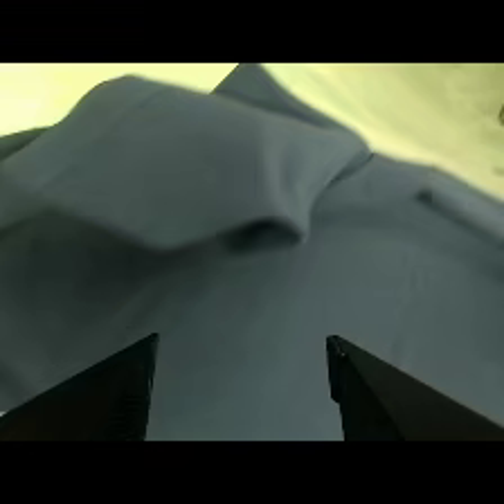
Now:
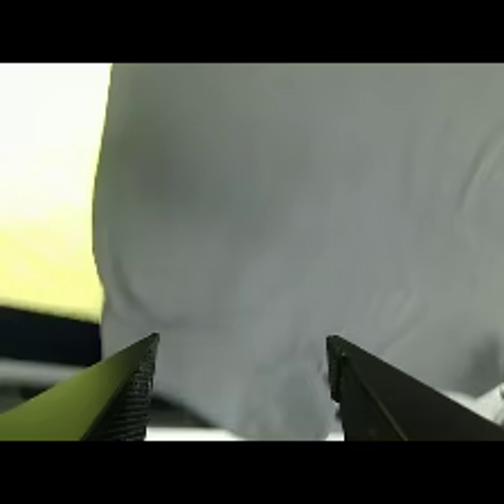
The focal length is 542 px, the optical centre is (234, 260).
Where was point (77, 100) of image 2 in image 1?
out of view
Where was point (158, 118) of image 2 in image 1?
out of view
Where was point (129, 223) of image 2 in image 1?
out of view
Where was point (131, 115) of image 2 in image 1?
out of view
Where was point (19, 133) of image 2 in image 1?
out of view
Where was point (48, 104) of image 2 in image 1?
out of view
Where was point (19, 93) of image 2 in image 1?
out of view
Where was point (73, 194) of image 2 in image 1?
out of view
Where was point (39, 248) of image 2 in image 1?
out of view
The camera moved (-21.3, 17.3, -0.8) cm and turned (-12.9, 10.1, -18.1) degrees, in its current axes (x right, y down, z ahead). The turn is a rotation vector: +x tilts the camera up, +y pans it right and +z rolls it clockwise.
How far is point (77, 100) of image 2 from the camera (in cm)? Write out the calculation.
Same point in image 1: out of view, so can't triangulate
Estimated depth ≈ 25.2 cm
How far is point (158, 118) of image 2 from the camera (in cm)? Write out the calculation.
Same point in image 1: out of view, so can't triangulate
Estimated depth ≈ 27.4 cm
